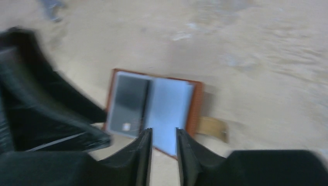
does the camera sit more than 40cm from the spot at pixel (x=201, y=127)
no

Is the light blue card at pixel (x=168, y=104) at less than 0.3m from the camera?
yes

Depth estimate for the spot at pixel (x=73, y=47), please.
0.318m.

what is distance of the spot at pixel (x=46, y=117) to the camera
Estimated at 0.137m.

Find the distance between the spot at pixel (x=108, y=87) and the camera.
0.286m.

